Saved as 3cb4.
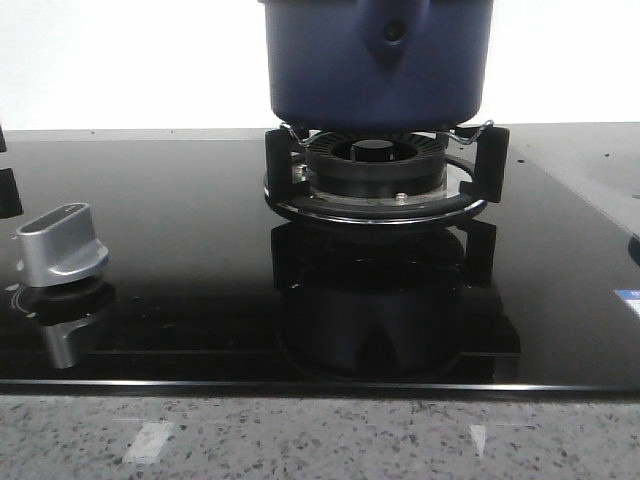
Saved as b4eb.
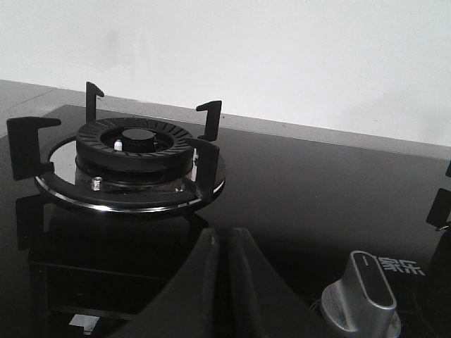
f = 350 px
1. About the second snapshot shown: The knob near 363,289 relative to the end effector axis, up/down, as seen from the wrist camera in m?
down: 0.054 m
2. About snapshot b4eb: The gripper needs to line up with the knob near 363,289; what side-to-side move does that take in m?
right: 0.070 m
